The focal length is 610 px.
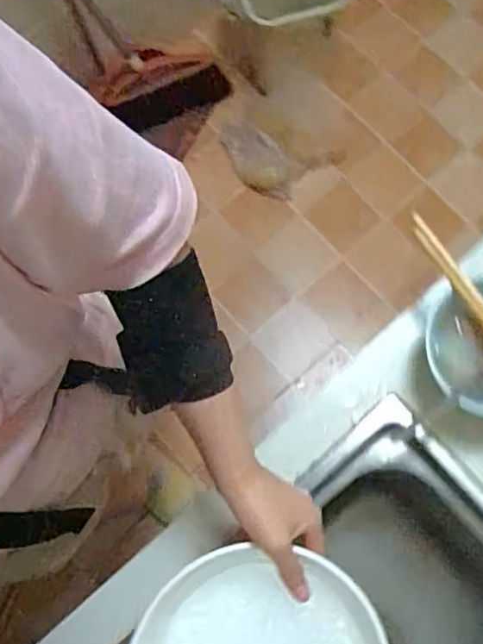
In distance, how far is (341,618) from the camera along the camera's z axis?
49.3cm

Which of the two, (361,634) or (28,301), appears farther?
(361,634)

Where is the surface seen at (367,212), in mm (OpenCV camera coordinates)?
(312, -266, 1463)

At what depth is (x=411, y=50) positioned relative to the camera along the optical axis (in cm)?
154.0

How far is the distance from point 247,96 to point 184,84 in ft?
0.491

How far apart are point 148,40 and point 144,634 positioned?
4.182 feet

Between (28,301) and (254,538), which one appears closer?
(28,301)

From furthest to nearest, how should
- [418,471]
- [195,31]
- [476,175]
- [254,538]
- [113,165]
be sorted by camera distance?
[476,175] > [195,31] > [418,471] > [254,538] > [113,165]

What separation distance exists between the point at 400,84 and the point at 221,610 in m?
1.448

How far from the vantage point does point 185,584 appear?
0.518 m

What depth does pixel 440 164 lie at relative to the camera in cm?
161.6

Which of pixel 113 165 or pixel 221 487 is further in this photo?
pixel 221 487

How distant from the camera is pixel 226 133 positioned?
146.8 cm

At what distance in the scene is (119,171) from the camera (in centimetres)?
33.7

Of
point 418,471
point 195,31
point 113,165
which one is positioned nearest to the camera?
point 113,165

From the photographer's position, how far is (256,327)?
4.993 feet

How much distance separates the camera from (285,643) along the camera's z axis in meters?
0.493

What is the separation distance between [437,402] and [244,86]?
1.103 metres

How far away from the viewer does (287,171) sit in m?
1.478

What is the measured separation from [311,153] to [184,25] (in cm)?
39.5

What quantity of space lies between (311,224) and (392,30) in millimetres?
580

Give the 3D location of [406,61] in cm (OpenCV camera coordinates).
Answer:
(43.2, -67.3, 155.1)

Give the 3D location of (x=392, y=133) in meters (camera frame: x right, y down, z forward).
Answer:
(0.422, -0.520, 1.654)
